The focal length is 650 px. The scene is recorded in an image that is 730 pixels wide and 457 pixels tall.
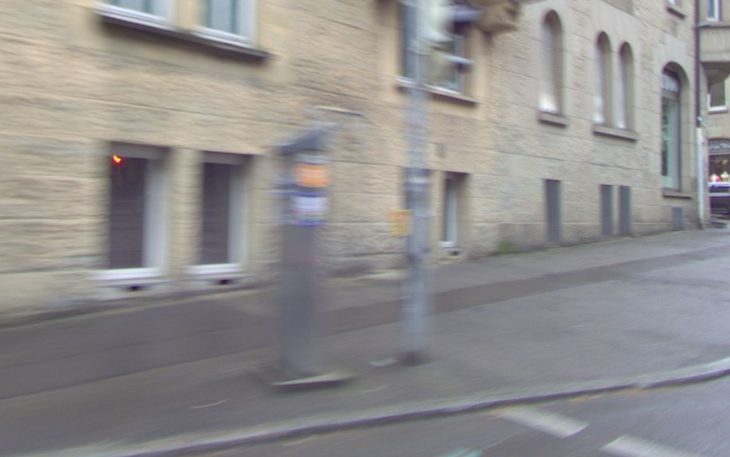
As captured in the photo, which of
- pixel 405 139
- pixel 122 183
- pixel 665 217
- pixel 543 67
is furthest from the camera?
pixel 665 217

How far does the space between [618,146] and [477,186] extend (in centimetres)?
536

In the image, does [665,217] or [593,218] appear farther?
[665,217]

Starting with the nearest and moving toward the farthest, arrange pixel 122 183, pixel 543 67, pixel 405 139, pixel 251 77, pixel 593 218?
pixel 122 183 → pixel 251 77 → pixel 405 139 → pixel 543 67 → pixel 593 218

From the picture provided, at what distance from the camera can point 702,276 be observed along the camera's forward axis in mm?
10005

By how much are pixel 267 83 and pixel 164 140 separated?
1.57 m

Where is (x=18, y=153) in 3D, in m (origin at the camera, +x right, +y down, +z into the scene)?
(-3.04, -0.62, 5.32)

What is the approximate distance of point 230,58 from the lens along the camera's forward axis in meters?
7.02

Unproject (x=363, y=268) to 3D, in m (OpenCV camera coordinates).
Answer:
(-0.04, 0.50, 8.78)

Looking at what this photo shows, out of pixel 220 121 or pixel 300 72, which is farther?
pixel 300 72

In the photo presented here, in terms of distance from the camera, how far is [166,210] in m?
6.79

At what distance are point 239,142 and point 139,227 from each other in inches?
57.0

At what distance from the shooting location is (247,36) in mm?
7536

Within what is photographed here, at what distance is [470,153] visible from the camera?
1066cm

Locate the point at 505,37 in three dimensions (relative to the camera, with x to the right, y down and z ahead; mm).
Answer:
(2371, -3155, 11374)

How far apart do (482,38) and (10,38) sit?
765cm

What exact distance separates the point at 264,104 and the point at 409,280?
9.72 feet

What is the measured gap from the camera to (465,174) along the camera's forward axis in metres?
10.8

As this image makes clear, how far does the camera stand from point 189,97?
6651 millimetres

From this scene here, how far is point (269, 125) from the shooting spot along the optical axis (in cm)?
751

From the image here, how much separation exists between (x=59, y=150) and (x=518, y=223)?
321 inches

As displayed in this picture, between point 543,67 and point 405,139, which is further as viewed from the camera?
point 543,67

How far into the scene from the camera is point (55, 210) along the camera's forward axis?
18.4ft
